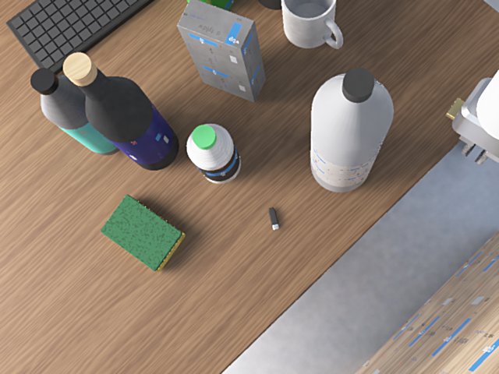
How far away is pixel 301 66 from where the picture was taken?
867 millimetres

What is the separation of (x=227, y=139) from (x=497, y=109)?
13.84 inches

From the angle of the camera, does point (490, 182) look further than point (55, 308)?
Yes

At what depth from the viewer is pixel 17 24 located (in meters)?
0.916

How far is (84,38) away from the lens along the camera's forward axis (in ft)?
2.946

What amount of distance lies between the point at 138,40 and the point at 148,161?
9.09 inches

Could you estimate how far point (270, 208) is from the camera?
0.819 metres

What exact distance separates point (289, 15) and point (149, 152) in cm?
28.1

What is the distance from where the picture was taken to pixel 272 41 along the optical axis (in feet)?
2.891

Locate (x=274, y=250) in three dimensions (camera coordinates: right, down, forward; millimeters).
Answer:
(36, 93, 812)

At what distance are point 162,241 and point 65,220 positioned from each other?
168 millimetres

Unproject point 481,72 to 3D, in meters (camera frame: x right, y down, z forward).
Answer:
(0.350, -0.174, 0.835)

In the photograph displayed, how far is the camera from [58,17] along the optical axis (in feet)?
2.989

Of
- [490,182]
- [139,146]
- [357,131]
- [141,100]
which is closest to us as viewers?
[357,131]

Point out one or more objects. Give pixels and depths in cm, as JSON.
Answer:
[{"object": "box", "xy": [224, 48], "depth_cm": 70.3}, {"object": "bottle", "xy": [69, 110], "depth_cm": 70.4}]

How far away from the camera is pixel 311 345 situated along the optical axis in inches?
60.28

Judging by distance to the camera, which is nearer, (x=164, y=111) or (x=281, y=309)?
(x=281, y=309)

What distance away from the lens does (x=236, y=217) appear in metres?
0.828
